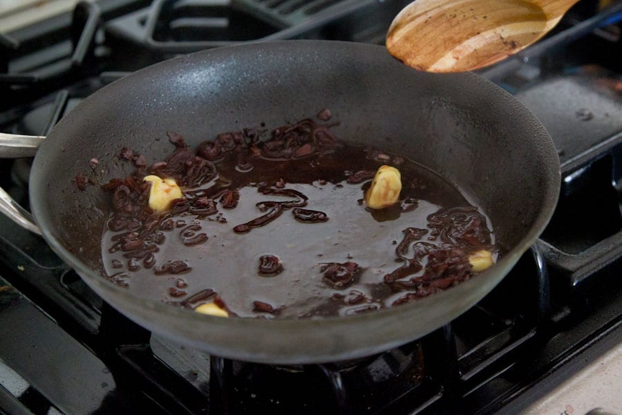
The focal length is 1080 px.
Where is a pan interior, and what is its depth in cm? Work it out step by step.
Position in the image: (291, 95)
Edges: (34, 165), (553, 157)
Span in the image = sqrt((553 - 34)^2 + (165 - 157)^2) = 519 px
True span: about 25.8 cm
Depth = focal length * true span / span in the image = 1080 * 25.8 / 519 = 53.7 cm
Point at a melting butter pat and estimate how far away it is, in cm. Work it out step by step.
Position in the image: (384, 188)
Edges: (373, 208), (394, 167)
Span in the image = sqrt((394 - 373)^2 + (208 - 167)^2) = 46 px
True span: about 2.2 cm
Depth = focal length * true span / span in the image = 1080 * 2.2 / 46 = 51.7 cm
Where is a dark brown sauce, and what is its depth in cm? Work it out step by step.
Position in the image: (289, 232)
Edges: (104, 232), (491, 235)
Span in the image = sqrt((491 - 104)^2 + (235 - 232)^2) = 387 px
True span: about 18.1 cm
Depth = focal length * true span / span in the image = 1080 * 18.1 / 387 = 50.5 cm
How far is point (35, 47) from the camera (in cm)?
69.4
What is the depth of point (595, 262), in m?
0.496
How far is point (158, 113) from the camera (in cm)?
54.9
